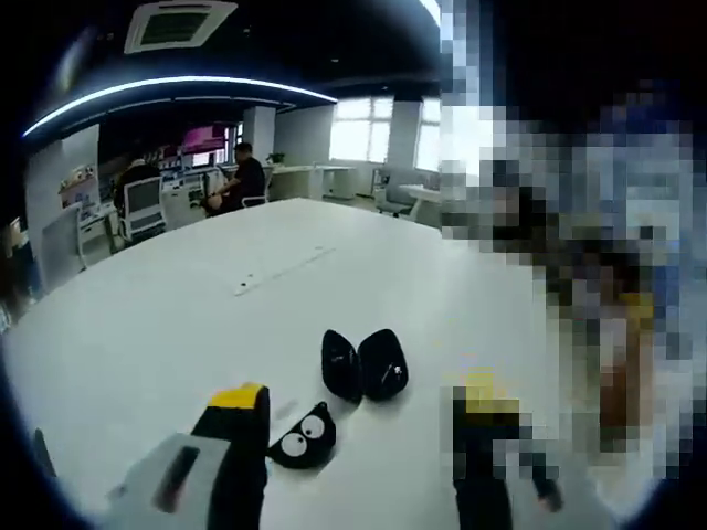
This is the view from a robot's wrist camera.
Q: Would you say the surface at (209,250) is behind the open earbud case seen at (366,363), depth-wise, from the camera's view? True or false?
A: True
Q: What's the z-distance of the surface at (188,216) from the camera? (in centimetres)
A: About 229.9 cm
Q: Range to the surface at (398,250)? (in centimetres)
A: About 73.8 cm
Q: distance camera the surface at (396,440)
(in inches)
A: About 8.2 in
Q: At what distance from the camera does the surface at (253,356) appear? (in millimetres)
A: About 302 mm
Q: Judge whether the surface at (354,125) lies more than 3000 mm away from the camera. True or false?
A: True
